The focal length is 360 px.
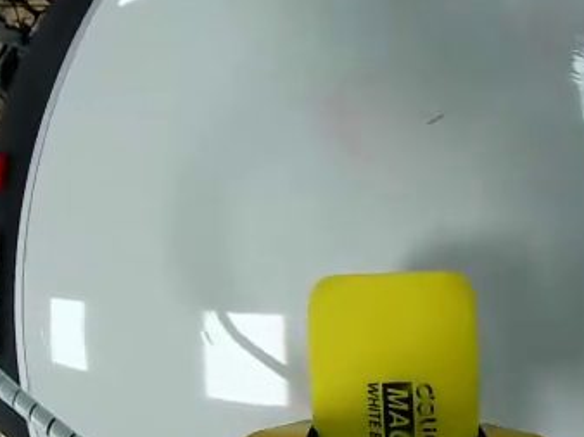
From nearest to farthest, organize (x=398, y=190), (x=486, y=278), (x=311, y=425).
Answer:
(x=311, y=425) → (x=486, y=278) → (x=398, y=190)

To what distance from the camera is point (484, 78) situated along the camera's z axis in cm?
17.1

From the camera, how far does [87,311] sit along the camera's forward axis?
0.739 feet

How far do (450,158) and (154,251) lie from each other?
175 mm

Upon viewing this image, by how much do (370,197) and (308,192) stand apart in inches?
1.26

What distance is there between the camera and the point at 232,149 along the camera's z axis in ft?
0.680

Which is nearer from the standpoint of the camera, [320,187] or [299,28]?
[320,187]

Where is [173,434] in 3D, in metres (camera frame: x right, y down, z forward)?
(-0.082, 0.125, 0.189)

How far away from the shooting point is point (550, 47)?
16.3 centimetres

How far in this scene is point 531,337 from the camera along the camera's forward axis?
0.139 meters

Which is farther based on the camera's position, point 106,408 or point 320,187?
point 106,408

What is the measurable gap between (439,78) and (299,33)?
9.2 centimetres

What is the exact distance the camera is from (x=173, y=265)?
205 mm

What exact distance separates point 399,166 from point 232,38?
5.84 inches

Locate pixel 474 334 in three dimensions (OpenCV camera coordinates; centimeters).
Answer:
(4.7, 3.0, 8.2)

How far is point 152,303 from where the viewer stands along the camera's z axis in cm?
20.6

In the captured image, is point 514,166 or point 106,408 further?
point 106,408

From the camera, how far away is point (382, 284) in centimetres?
9.4

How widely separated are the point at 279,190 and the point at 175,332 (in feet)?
0.327

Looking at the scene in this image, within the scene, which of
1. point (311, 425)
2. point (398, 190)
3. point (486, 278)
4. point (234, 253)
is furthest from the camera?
point (234, 253)

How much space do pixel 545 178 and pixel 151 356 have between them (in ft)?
0.802

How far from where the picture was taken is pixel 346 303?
0.095 m

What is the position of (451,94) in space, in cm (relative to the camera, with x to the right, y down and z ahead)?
(8.1, -7.0, 17.5)
